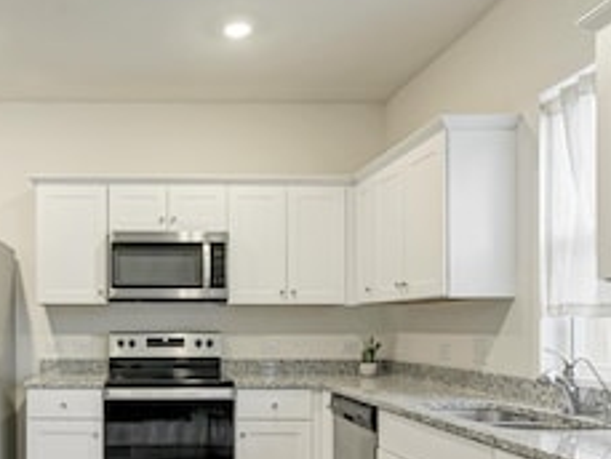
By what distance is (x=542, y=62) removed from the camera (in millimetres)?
3612

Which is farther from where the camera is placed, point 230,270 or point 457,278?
point 230,270

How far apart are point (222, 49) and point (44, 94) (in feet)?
4.62

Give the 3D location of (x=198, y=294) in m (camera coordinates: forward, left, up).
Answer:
(4.73, 0.69, -0.42)

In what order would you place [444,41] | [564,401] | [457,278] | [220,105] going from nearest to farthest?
[564,401] → [457,278] → [444,41] → [220,105]

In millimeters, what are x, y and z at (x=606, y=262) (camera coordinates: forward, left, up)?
(2517, -877, -118)

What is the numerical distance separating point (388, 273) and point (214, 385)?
1205mm

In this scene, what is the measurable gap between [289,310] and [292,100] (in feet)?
4.81

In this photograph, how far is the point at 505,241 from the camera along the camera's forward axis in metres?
3.80

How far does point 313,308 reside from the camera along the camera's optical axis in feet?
17.5

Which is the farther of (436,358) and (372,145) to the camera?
(372,145)

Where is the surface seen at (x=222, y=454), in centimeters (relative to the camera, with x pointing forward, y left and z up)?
(440, 50, -135)

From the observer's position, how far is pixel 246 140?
5.43m

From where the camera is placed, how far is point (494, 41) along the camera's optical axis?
13.3 feet

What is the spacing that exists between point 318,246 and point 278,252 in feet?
0.86

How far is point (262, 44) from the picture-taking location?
14.2ft

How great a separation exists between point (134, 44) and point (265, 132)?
1.48 metres

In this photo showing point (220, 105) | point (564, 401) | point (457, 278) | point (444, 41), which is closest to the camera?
point (564, 401)

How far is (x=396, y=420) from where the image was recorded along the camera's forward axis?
11.1 ft

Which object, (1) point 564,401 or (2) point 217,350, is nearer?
(1) point 564,401

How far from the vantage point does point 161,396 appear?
14.3ft

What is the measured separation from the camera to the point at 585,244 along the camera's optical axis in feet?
11.1

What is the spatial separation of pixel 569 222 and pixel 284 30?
1721 mm
